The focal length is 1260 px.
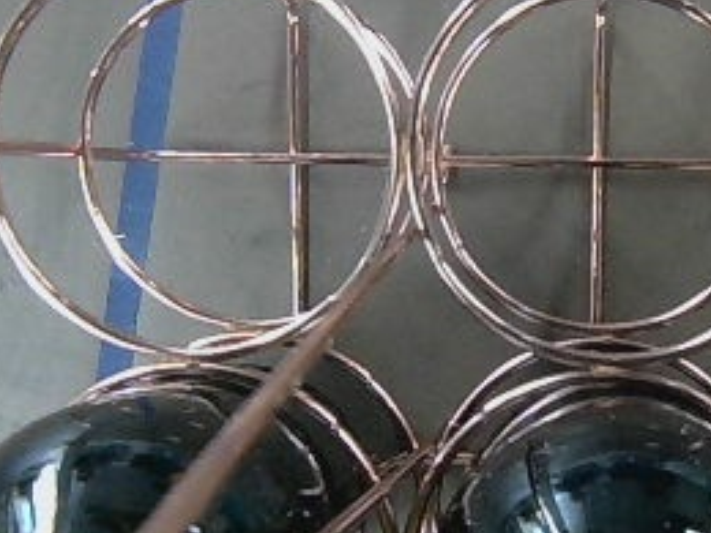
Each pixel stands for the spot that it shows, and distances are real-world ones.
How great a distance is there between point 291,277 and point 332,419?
118 mm

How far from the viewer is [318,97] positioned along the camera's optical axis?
0.38m

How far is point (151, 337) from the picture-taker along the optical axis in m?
0.39

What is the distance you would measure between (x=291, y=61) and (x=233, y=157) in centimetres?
3.3

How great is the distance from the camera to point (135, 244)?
39.2 centimetres

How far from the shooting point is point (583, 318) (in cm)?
37.0

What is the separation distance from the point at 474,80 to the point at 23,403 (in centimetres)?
16.8

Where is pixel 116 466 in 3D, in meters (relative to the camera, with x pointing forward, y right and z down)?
(0.223, -0.040, 0.034)

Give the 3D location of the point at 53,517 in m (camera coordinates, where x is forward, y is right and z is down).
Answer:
(0.216, -0.049, 0.042)

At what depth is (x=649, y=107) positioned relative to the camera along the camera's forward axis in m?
0.36

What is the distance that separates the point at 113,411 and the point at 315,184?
0.16 m

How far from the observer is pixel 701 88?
358 mm

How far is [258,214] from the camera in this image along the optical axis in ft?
1.26

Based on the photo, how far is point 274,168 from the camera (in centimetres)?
38.3

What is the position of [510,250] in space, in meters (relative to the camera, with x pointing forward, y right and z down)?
(0.373, 0.045, -0.005)

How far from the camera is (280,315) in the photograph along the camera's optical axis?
386 millimetres

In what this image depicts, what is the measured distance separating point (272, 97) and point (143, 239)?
0.188 feet

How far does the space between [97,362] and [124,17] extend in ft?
0.33
